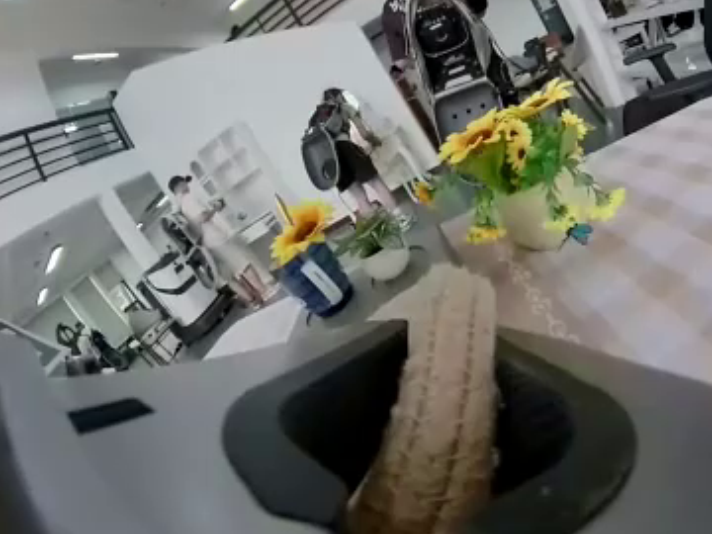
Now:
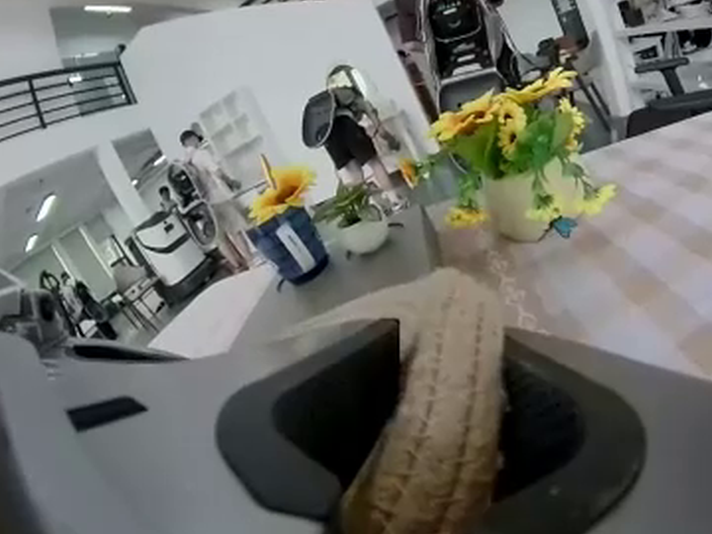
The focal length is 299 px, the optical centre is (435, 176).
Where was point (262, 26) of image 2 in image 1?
[249, 59]
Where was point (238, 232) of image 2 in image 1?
[247, 267]
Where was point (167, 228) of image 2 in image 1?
[177, 269]
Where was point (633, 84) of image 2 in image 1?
[623, 73]
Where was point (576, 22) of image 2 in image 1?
[559, 19]
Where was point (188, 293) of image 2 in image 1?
[205, 332]
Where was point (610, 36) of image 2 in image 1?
[594, 29]
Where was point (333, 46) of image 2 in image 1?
[321, 71]
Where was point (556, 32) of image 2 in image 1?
[540, 31]
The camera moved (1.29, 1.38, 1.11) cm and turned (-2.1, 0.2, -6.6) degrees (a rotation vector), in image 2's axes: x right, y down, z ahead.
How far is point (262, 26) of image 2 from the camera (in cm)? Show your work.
In image 1: (249, 59)
Lens distortion: too large to triangulate
Depth by eye ≈ 305.2 cm
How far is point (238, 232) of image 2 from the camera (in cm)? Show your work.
In image 1: (247, 267)
Lens distortion: too large to triangulate
Depth by eye ≈ 322.1 cm
